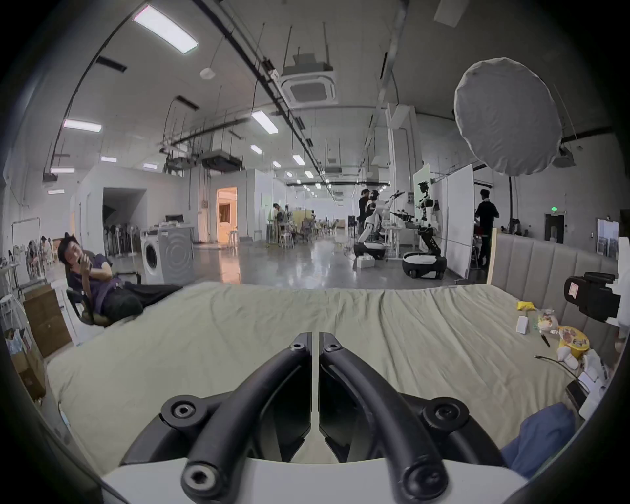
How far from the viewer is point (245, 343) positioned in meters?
0.517

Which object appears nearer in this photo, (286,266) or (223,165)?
(286,266)

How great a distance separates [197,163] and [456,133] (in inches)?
414.97

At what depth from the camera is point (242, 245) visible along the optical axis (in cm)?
611.6

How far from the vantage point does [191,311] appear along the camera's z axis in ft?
2.263

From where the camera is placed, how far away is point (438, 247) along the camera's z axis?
8.529ft

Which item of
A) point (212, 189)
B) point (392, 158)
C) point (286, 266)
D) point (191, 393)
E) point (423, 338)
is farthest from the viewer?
point (212, 189)

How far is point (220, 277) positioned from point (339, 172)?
251.55 inches

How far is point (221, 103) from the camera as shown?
3.739 m

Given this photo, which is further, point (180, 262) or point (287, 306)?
point (180, 262)

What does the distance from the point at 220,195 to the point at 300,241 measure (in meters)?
3.884

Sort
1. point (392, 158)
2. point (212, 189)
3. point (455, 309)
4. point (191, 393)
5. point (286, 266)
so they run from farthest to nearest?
point (212, 189) > point (392, 158) > point (286, 266) > point (455, 309) > point (191, 393)

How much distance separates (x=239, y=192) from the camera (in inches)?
261.95

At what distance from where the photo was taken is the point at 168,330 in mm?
512

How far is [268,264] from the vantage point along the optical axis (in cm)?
388.5

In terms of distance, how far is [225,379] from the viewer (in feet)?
1.173

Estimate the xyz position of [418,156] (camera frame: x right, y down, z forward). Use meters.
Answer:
(3.429, -3.194, 5.086)

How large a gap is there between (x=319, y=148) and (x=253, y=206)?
12.315 ft

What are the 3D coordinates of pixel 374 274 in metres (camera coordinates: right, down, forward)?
(0.997, 0.364, 3.059)

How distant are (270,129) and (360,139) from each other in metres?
3.934

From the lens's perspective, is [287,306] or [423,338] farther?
[287,306]

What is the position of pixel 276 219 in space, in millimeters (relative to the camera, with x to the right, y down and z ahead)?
(-1290, -1117, 6114)
